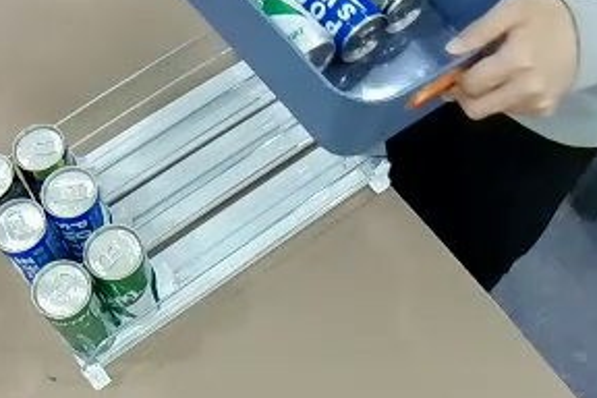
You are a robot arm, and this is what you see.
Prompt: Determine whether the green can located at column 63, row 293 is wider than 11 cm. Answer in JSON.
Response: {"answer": false}

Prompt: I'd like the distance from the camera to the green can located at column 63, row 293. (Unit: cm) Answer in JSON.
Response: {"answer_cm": 61}

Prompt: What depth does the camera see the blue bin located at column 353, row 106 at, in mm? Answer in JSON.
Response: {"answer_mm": 513}

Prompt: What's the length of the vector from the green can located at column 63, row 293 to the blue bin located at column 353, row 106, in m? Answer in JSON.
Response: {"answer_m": 0.28}

